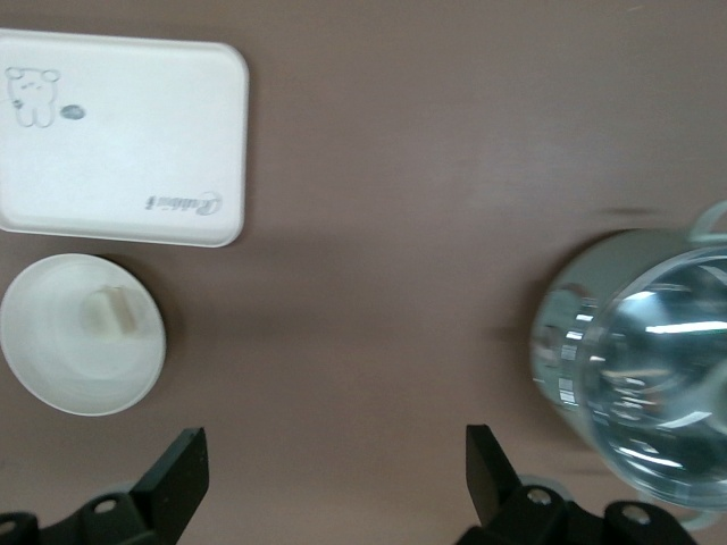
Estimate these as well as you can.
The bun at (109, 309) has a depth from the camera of 52.0 cm.
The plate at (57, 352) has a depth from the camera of 53.1 cm.
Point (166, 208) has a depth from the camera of 50.3 cm.
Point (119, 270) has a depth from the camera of 50.6 cm.
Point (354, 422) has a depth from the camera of 53.7 cm.
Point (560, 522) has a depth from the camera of 9.5 cm.
